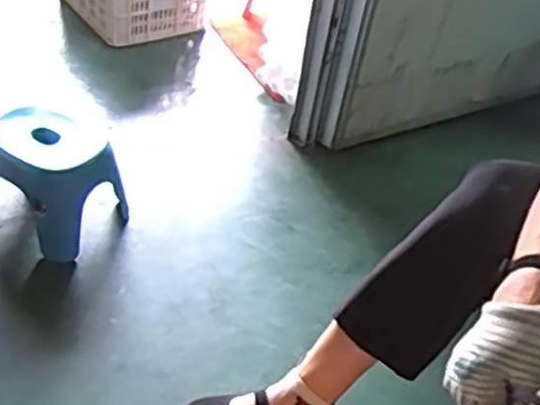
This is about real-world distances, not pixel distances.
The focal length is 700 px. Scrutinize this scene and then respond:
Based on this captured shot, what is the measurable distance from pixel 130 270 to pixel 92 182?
0.19 metres

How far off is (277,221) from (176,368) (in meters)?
0.41

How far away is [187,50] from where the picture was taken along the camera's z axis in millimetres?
1768

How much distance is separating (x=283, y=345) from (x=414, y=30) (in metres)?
0.70

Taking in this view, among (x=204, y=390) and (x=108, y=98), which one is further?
(x=108, y=98)

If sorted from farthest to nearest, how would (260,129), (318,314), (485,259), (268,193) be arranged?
(260,129), (268,193), (318,314), (485,259)

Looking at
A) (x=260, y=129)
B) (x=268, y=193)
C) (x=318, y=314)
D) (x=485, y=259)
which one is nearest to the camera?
(x=485, y=259)

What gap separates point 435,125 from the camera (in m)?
1.70

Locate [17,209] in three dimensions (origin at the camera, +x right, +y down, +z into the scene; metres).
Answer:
(-0.495, 0.013, 1.313)

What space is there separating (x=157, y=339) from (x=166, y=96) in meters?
0.69

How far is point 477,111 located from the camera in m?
1.82

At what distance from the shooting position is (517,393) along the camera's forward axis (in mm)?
750

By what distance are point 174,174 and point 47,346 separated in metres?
0.49

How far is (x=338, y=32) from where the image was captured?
1.43 meters

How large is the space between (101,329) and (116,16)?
0.80 metres

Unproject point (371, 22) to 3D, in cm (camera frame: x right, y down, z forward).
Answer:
(18.3, -34.2, 141.8)

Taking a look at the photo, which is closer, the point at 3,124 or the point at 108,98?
the point at 3,124

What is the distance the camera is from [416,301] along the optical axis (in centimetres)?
98.3

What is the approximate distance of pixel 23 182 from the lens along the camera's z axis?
1.19 meters

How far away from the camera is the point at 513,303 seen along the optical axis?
766mm

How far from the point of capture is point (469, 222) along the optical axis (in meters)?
0.94

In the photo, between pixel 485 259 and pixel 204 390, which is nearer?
pixel 485 259

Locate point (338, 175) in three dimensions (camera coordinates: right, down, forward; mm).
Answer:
(134, -57, 1536)
